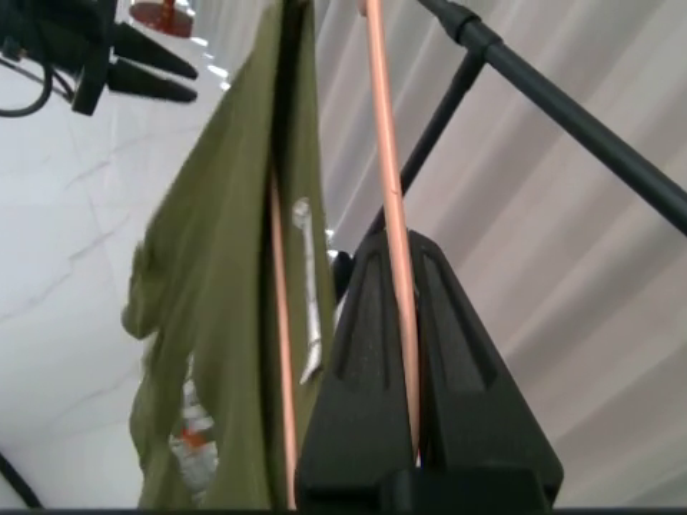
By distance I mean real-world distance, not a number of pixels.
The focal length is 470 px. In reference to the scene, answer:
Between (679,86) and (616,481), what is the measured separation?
92.7cm

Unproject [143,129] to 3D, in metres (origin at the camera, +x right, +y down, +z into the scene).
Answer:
(-0.857, -0.550, 1.997)

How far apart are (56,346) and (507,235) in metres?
1.267

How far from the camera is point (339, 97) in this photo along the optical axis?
69.69 inches

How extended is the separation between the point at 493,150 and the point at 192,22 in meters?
2.363

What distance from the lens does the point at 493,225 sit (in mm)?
1376

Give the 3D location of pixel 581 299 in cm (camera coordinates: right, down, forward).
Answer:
(59.0, 10.5, 112.3)

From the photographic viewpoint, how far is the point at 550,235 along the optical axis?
1.202 m

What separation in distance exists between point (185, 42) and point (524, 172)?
7.492ft

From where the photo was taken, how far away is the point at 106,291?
1392 millimetres

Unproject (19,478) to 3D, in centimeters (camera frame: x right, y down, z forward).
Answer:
(-69.3, 47.3, 99.3)

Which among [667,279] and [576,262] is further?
[576,262]

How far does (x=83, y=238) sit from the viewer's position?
148.8 centimetres

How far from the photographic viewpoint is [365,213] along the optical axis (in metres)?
1.765

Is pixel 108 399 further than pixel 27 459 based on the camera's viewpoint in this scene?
Yes

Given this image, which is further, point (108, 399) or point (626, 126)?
point (108, 399)

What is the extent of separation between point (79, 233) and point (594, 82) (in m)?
1.540

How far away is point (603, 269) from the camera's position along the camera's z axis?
108.1 centimetres

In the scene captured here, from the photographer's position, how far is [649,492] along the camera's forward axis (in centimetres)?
103.4

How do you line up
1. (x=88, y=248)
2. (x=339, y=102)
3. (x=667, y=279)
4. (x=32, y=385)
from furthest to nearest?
(x=339, y=102), (x=88, y=248), (x=32, y=385), (x=667, y=279)

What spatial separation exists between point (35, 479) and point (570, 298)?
130.4 cm

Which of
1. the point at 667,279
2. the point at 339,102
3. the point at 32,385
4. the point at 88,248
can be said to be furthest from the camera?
the point at 339,102

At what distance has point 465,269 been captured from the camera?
57.80 inches
